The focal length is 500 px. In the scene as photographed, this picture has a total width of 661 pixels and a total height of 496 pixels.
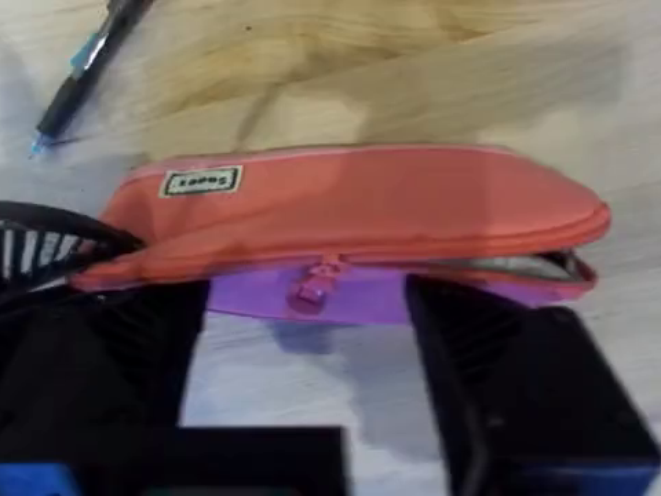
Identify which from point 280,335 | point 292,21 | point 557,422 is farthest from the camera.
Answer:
point 280,335

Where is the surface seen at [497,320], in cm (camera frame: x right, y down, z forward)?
(4.8, 2.1, 15.0)

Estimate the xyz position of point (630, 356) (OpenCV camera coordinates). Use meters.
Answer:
(0.164, 0.059, 0.287)

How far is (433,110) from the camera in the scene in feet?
0.868

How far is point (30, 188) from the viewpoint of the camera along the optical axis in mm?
274

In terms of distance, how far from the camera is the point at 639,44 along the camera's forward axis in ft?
0.847

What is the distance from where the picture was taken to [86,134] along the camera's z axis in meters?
0.268

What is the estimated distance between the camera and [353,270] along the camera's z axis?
0.200 meters

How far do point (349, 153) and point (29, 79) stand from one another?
18.1 cm

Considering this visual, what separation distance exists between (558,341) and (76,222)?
0.164 m

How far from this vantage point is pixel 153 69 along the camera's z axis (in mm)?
262

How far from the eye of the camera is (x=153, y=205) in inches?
8.59

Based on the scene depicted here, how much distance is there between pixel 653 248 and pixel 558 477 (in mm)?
213

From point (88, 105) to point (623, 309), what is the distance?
30.9 cm

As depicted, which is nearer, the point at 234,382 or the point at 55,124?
the point at 55,124

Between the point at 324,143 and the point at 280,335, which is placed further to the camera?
the point at 280,335

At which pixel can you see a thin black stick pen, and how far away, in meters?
(83, 62), 0.256 meters

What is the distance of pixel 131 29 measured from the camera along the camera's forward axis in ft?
0.846
